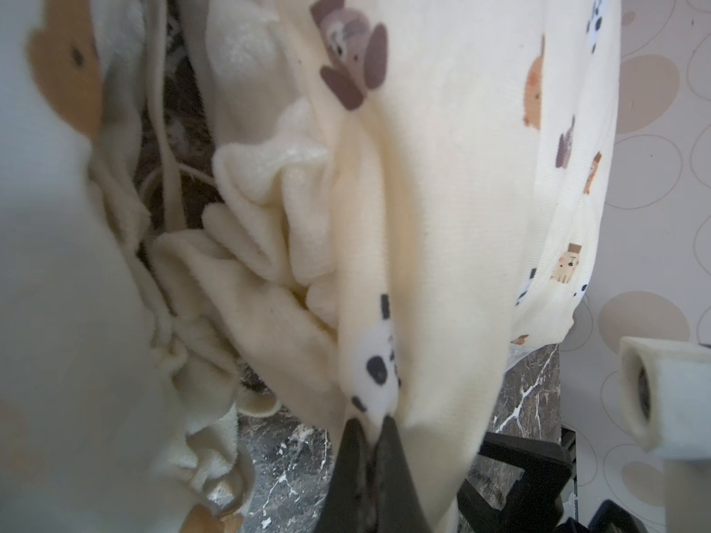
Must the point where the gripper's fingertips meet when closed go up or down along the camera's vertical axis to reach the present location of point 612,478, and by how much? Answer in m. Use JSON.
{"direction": "down", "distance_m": 0.276}

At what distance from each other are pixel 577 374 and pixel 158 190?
636 millimetres

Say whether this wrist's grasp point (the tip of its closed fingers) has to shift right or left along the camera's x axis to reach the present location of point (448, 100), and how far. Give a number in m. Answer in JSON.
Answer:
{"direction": "right", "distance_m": 0.019}

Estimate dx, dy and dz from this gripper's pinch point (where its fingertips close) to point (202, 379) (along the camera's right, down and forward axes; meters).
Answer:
(-0.063, -0.010, 0.022)

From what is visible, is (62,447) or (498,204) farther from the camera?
(498,204)

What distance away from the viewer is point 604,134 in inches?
9.67

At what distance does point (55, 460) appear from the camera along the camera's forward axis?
0.067m

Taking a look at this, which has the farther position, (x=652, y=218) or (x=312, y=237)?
(x=652, y=218)

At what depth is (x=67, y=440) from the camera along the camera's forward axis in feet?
0.223

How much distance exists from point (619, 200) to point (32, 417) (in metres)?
0.634

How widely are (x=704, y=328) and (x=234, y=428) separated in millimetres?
589

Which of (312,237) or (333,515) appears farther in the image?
(312,237)

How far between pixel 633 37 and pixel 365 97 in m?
0.627

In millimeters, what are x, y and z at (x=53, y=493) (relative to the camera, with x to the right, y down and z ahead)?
(-65, 46, 68)

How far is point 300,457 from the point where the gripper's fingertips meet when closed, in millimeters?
108

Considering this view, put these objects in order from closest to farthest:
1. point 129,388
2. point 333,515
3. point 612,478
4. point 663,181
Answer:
point 333,515 → point 129,388 → point 663,181 → point 612,478

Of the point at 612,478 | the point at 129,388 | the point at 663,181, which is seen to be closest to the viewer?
the point at 129,388

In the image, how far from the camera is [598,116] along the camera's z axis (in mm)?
221

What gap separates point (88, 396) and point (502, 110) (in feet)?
0.423

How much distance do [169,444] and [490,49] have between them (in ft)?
0.507

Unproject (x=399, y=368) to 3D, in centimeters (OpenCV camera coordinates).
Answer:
(1.3, 2.9, 9.0)

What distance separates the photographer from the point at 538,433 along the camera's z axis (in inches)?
16.07

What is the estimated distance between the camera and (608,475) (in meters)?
0.474

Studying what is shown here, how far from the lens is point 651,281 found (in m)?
0.427

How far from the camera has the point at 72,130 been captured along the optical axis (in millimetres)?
63

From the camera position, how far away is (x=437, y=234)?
3.18 inches

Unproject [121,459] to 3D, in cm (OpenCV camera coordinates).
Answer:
(-6.2, 4.8, 8.2)
